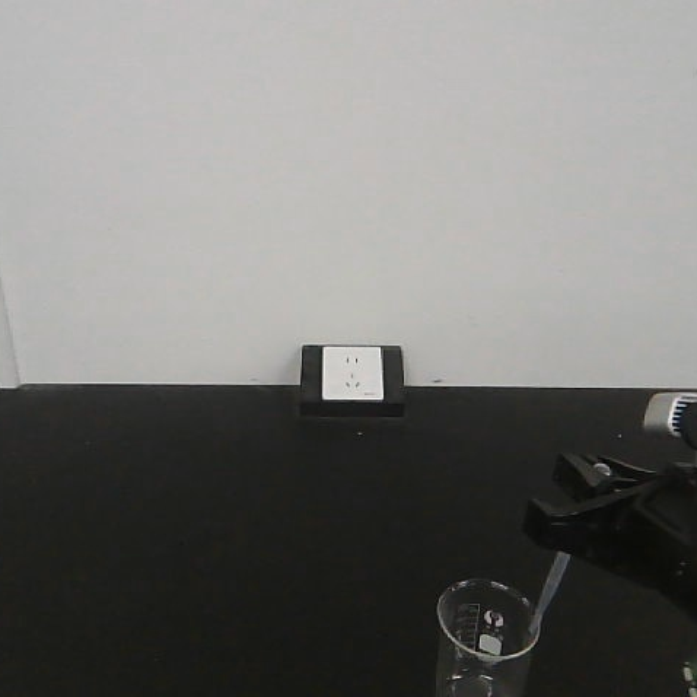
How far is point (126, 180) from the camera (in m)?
0.954
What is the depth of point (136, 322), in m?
1.040
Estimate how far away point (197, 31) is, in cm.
88.1
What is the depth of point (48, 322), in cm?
105.0
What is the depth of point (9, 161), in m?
0.953
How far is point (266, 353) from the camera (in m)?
1.063
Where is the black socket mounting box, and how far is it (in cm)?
(394, 404), 99.2 cm
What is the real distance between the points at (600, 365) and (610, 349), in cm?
2.8
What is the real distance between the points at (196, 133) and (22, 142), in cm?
23.0
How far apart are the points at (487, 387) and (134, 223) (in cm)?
55.9
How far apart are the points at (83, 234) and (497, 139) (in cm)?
57.1
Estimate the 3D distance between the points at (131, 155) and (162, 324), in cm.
24.1
